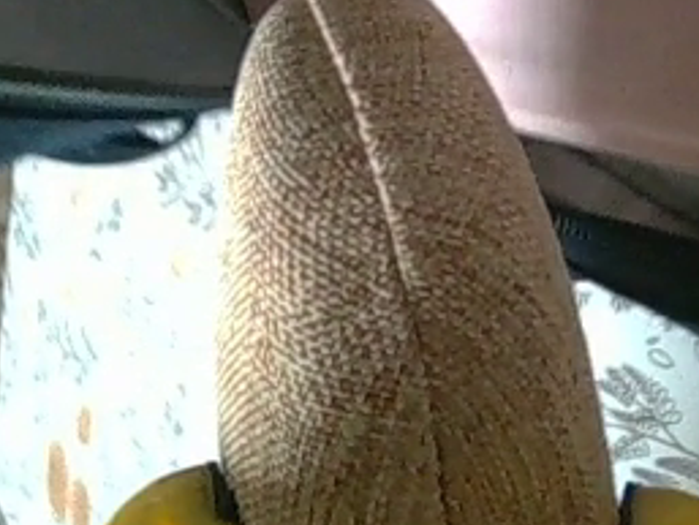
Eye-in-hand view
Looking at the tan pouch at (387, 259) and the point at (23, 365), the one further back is the point at (23, 365).
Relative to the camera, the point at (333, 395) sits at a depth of 3.1 inches.
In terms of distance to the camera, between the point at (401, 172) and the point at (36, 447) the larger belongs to the point at (36, 447).
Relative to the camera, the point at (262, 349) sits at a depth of 3.2 inches.
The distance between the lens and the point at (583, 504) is 3.2 inches.
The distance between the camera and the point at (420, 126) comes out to 3.2 inches.
